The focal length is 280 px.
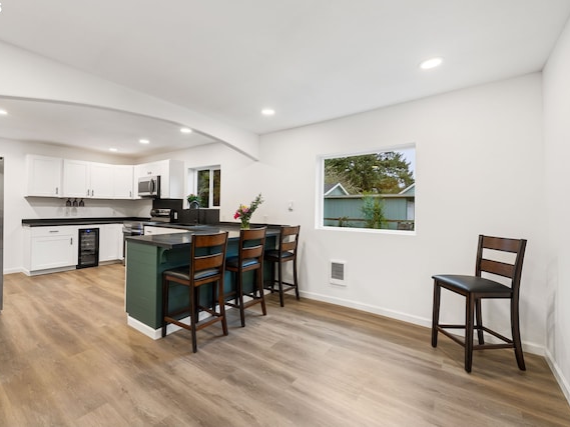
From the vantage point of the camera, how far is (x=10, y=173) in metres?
4.82

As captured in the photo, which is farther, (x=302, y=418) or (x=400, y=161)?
(x=400, y=161)

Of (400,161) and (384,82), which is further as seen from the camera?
(400,161)

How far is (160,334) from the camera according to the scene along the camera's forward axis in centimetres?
257

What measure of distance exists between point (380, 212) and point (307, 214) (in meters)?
0.95

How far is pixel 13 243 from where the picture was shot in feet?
15.8

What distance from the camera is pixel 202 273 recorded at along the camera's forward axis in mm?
2477

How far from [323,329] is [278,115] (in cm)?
256

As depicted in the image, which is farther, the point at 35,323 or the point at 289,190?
the point at 289,190

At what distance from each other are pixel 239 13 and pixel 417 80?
1732 millimetres

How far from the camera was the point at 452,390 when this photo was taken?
193 cm

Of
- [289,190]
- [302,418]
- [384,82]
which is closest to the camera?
[302,418]

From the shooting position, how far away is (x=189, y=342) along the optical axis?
2.50 metres

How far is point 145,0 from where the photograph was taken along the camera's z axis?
1558mm

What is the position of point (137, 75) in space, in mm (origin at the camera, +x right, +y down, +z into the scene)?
(-1316, -1232, 2423)

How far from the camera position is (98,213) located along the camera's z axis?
6.05 meters

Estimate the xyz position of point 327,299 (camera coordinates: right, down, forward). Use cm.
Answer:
(54, 113, 364)

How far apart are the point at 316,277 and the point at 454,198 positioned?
1.88 meters

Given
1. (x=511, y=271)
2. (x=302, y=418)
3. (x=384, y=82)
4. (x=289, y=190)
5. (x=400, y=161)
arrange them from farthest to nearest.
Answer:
(x=289, y=190)
(x=400, y=161)
(x=384, y=82)
(x=511, y=271)
(x=302, y=418)

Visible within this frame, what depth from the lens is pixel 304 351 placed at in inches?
94.4

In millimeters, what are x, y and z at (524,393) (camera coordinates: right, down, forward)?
(1604, 1211, 1910)

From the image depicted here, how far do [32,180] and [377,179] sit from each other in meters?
5.90

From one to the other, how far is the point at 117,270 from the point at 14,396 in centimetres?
377
